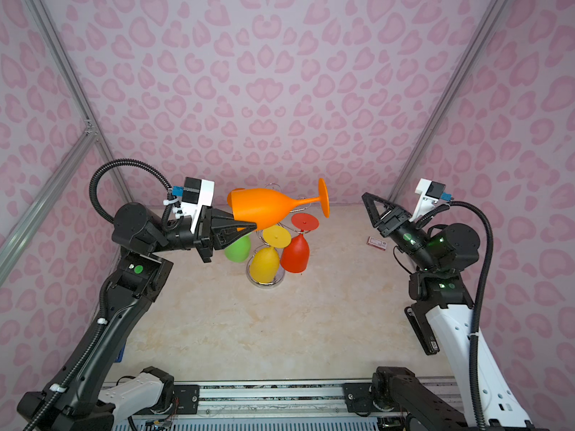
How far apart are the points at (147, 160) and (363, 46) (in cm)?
83.9
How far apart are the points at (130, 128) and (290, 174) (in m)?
0.637
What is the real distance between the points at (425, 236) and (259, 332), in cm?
55.9
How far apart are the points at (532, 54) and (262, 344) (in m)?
1.030
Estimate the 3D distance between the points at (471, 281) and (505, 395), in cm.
54.5
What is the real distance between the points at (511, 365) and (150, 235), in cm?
96.0
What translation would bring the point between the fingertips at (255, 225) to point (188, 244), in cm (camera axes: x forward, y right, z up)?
-0.8, -11.9, -3.4
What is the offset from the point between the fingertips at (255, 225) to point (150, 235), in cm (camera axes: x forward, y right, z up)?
-7.3, -16.2, -1.8
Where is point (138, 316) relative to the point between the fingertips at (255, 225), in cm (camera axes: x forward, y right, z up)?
-2.8, -19.8, -15.6
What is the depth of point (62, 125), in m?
0.822
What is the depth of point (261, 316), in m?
0.901
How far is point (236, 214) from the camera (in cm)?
46.6
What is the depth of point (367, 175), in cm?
114.5
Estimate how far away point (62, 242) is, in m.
0.827
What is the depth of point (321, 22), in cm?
75.2
